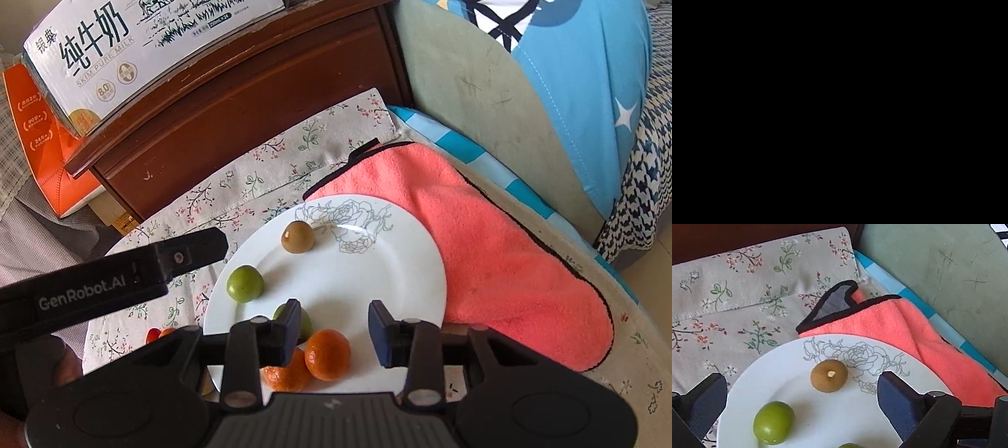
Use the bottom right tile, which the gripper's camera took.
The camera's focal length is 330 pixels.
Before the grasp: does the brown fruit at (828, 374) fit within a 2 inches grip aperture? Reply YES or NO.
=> YES.
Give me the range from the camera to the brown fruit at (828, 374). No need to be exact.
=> 10 inches from the camera.
